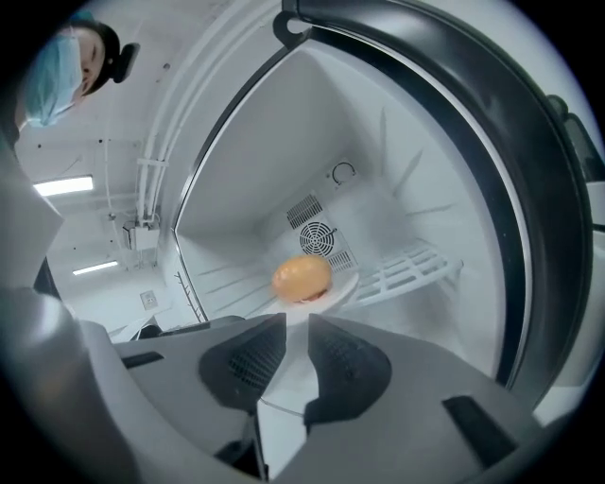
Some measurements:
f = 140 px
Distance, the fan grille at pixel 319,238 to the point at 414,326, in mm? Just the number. 275
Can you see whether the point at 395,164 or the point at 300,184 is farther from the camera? point at 300,184
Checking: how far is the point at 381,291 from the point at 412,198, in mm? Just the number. 107
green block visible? nope
